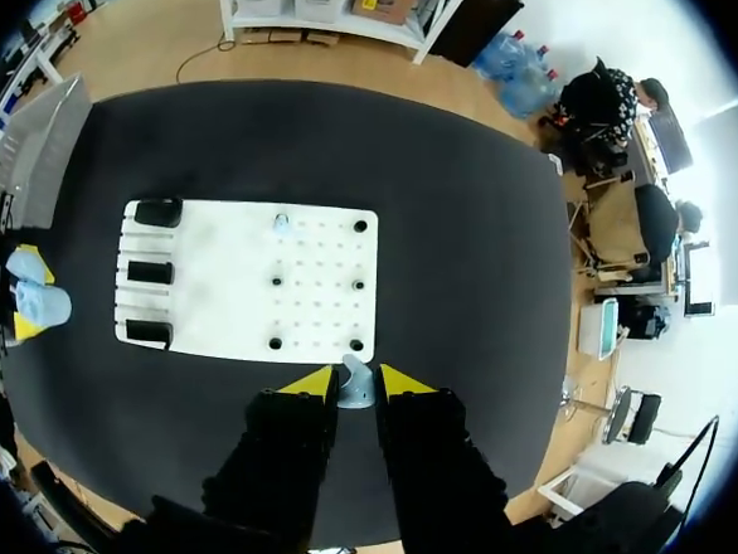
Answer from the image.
Q1. So how much further back is point (549, 140) than point (506, 377), then, in centimetres? No need to be exact. Leave out the unit.
A1. 116

Q2. At what distance from the camera does the small pale earbud near (354, 395) appear, in centimetres? No need to be exact. Leave out the unit.
A2. 10

Q3. Which is further off, point (238, 120) or point (518, 78)?
A3. point (518, 78)

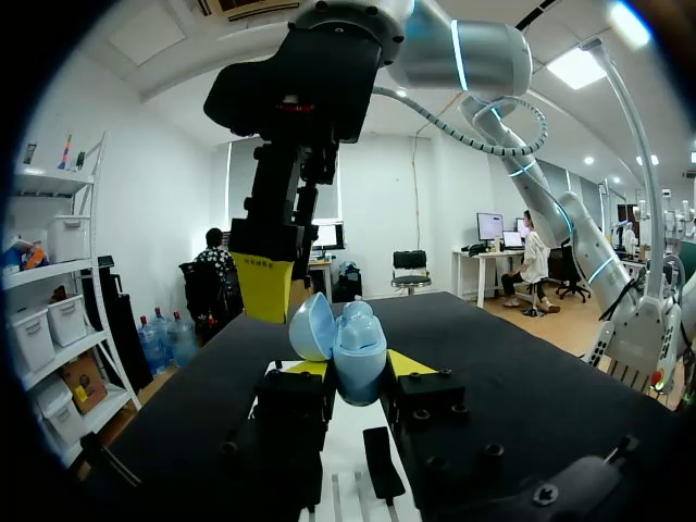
Q4. At what distance from the camera does point (386, 114) appear, in centimetres? No need to be exact. Leave out the unit.
A4. 238

Q5. Which is further off, point (206, 185) or point (203, 269)?
A5. point (206, 185)

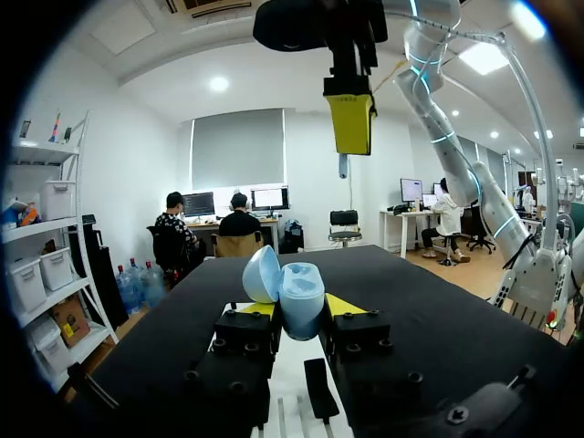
Q6. At what distance from the camera does point (234, 91) appear, in centimetres? No need to be exact. Leave out the unit.
A6. 204

Q7. Which is further off, point (328, 232) or the case near (297, 301)?
A7. point (328, 232)

